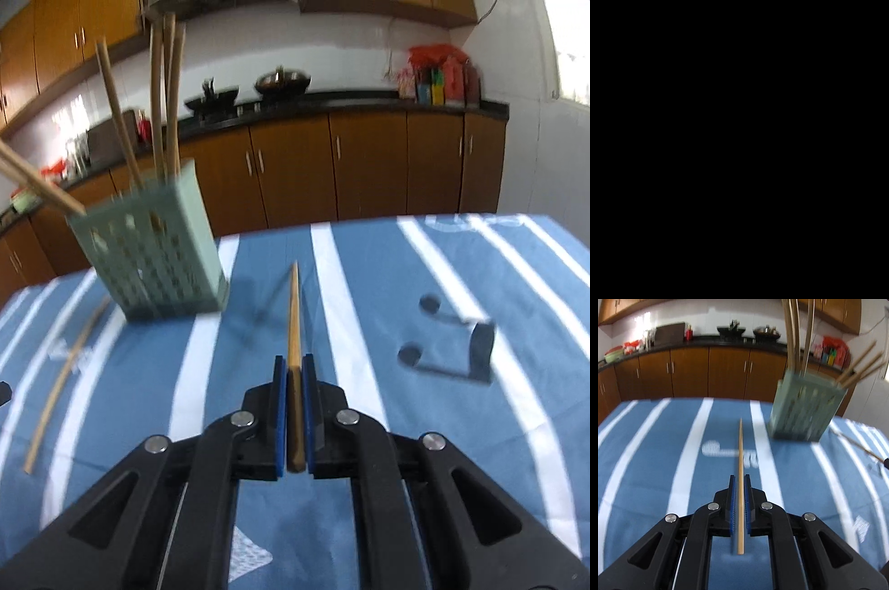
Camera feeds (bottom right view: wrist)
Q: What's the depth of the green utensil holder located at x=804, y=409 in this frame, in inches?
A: 9.1 in
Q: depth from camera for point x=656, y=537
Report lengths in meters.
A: 0.046 m
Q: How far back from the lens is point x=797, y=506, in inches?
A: 7.1 in
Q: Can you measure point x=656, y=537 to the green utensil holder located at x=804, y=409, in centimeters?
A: 26.5 cm
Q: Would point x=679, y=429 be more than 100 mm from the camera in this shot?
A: yep
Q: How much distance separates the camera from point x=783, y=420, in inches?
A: 9.9 in
